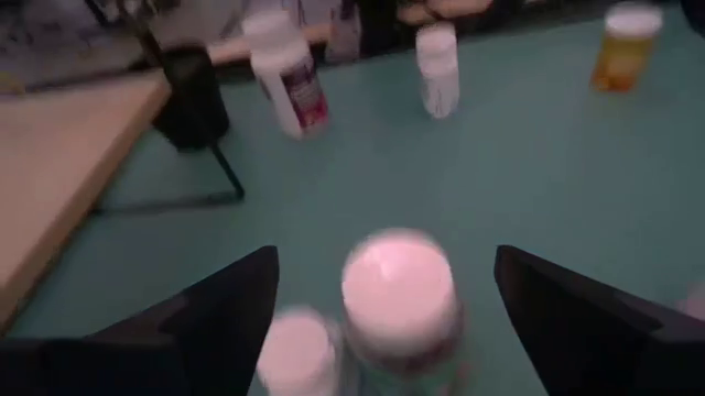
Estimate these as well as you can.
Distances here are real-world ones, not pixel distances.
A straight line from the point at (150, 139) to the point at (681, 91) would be 63.5 centimeters long.
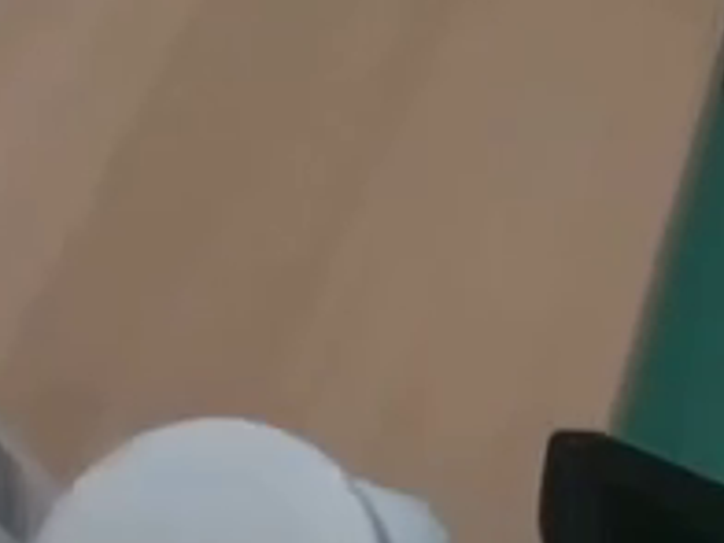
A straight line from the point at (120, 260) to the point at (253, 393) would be 4.8 centimeters long.
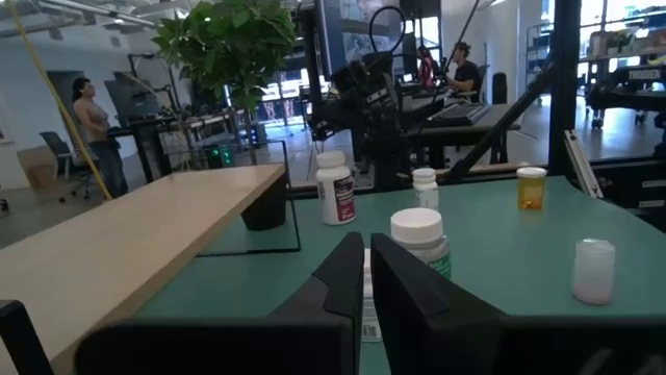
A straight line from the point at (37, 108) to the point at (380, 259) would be 590.0 centimeters long.
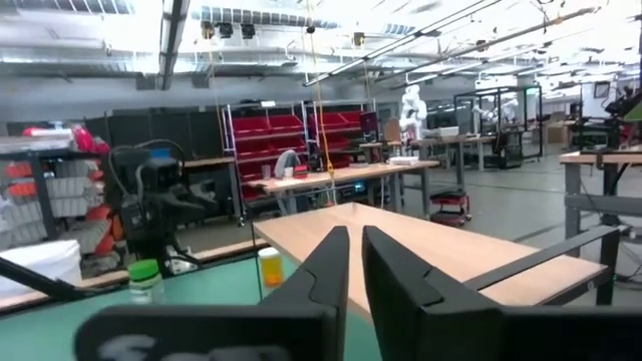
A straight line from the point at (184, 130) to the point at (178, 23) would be 146.5 centimeters long.
